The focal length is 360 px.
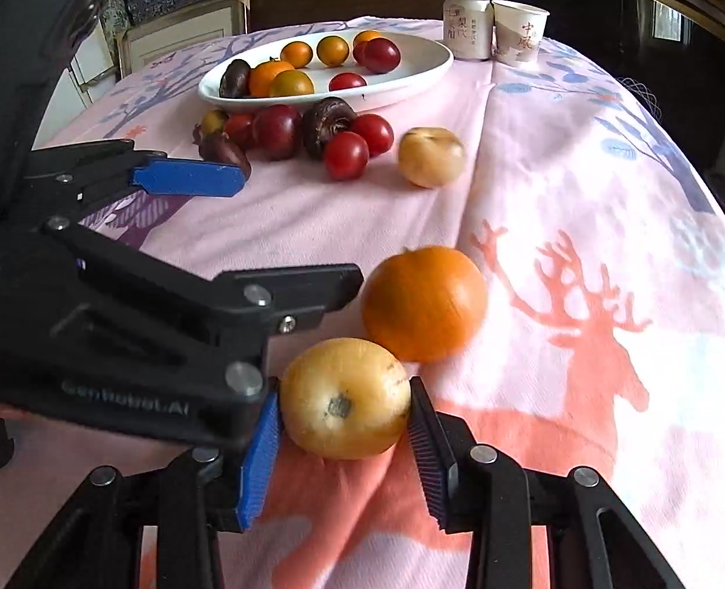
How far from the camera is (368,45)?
0.296 m

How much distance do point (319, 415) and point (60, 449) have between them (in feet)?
0.453

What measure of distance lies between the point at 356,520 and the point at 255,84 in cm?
32.5

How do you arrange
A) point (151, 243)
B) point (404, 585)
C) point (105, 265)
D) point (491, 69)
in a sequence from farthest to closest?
1. point (491, 69)
2. point (151, 243)
3. point (404, 585)
4. point (105, 265)

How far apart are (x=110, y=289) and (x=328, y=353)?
64 millimetres

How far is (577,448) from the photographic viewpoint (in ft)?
0.364

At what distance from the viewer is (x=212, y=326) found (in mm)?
74

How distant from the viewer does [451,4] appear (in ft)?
1.039

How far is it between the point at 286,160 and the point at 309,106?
44 millimetres

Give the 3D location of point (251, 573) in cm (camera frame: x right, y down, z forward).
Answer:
(-3.6, 9.5, 8.9)

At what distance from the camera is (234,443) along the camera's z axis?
2.51 inches

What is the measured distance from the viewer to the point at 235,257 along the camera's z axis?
183 millimetres

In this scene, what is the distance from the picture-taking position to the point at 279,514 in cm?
10.3

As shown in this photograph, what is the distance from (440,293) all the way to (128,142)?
0.168 metres

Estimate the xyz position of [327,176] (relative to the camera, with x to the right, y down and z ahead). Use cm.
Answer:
(-2.2, -7.6, 22.0)

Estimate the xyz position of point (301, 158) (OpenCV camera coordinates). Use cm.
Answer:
(-4.2, -9.5, 23.6)

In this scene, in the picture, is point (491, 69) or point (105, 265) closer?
point (105, 265)

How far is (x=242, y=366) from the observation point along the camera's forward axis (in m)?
0.065

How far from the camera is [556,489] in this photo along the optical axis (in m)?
0.066

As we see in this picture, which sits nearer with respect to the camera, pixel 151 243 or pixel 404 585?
pixel 404 585

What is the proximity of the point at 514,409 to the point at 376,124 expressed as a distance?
187mm

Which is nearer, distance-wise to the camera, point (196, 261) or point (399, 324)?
point (399, 324)

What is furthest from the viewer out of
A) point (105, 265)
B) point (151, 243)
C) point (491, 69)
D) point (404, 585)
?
point (491, 69)
